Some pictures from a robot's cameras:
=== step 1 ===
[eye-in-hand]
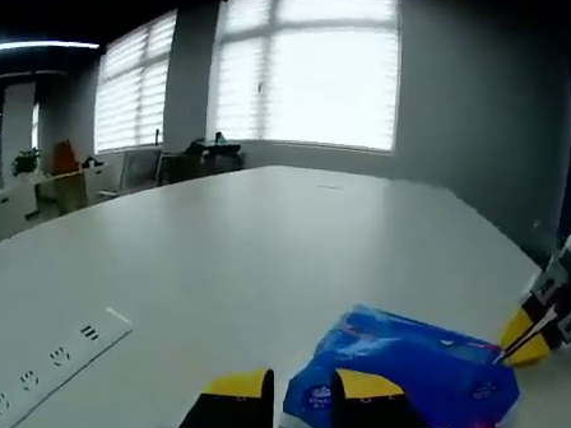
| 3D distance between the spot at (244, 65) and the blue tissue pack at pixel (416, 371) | 280 cm |
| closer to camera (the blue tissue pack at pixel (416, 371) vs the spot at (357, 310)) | The blue tissue pack at pixel (416, 371) |
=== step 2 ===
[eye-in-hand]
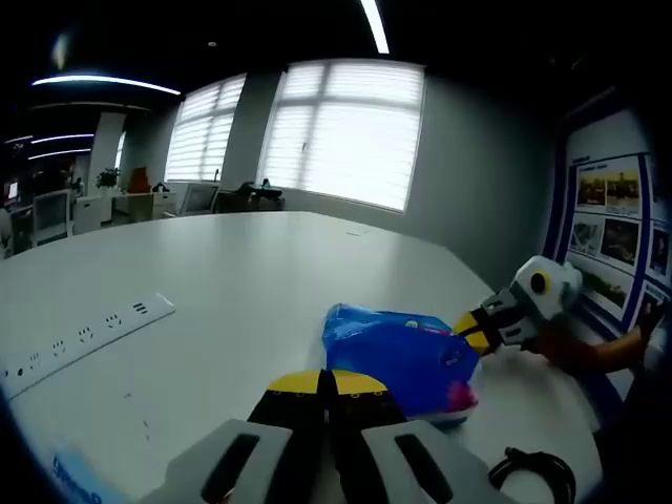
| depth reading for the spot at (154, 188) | 230 cm |
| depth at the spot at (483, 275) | 181 cm |
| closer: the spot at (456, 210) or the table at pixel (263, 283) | The table at pixel (263, 283) |
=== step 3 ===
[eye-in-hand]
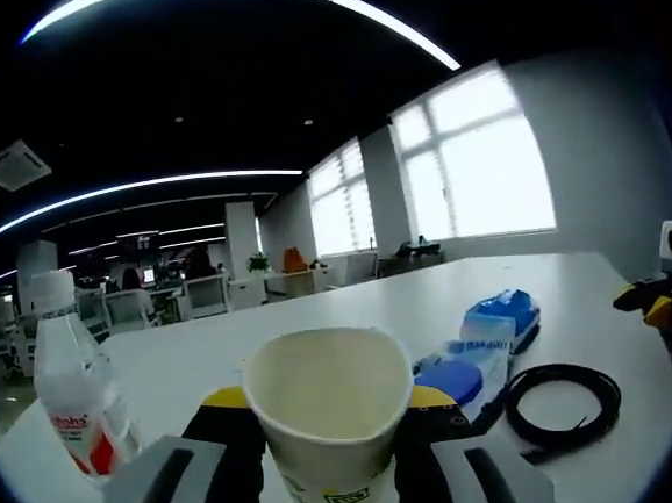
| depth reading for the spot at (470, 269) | 112 cm |
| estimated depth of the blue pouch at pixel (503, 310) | 28 cm |
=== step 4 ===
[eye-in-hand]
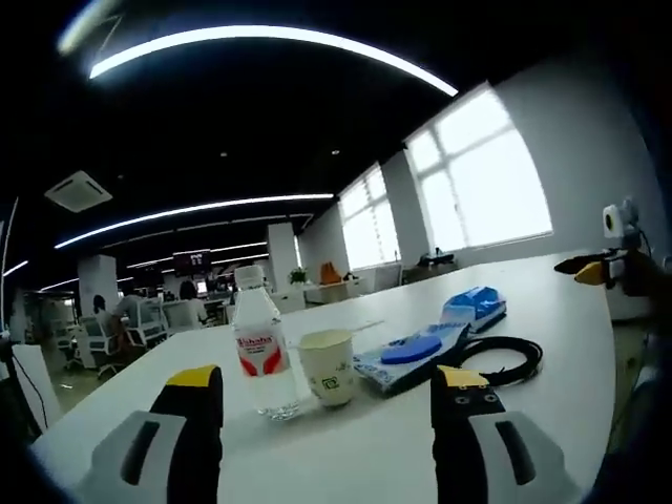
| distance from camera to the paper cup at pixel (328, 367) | 22 cm |
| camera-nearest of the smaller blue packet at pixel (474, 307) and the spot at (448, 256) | The smaller blue packet at pixel (474, 307) |
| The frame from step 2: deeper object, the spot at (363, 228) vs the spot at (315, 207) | The spot at (315, 207) |
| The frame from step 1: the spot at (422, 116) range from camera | 178 cm |
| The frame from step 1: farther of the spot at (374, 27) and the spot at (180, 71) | The spot at (180, 71) |
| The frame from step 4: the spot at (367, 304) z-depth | 96 cm |
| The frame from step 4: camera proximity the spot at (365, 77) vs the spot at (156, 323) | The spot at (365, 77) |
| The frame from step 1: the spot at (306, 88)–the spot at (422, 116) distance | 100 cm |
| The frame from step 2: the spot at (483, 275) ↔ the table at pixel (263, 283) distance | 217 cm |
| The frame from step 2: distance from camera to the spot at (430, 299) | 43 cm |
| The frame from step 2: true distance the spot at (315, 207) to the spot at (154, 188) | 244 cm |
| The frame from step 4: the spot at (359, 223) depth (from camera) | 472 cm |
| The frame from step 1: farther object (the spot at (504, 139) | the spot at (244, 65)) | The spot at (244, 65) |
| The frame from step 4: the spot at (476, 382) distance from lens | 7 cm |
